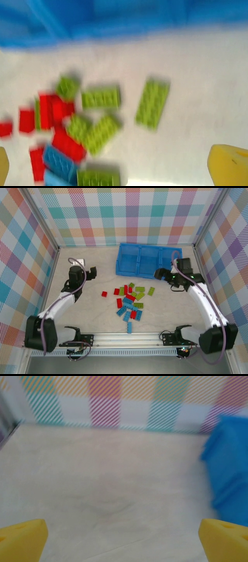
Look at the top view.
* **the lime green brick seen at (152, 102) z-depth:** 27.4 cm.
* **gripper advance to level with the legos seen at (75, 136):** 17.8 cm.
